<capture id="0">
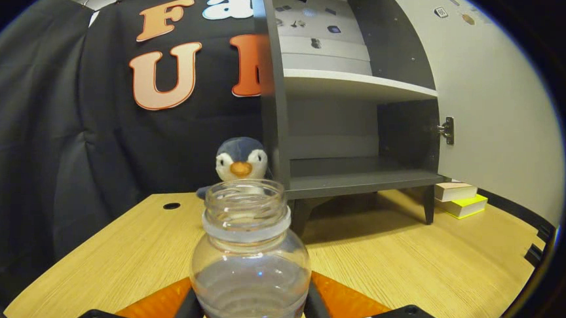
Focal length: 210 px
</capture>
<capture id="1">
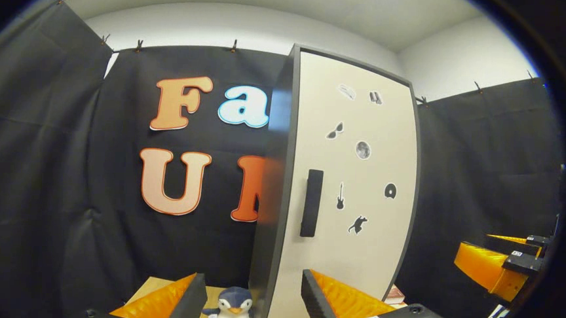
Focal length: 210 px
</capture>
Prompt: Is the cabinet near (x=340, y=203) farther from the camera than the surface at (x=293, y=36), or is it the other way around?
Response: the surface at (x=293, y=36)

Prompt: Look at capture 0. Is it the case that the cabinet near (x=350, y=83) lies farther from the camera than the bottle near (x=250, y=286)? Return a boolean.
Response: true

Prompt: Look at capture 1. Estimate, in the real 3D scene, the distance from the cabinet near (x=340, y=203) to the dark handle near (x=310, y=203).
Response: 0.077 m

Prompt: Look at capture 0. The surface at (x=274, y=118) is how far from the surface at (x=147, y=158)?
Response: 0.659 m

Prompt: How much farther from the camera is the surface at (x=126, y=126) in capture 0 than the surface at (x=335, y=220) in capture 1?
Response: 0.251 m

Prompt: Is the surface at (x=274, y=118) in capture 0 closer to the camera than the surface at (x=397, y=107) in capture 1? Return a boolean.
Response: true

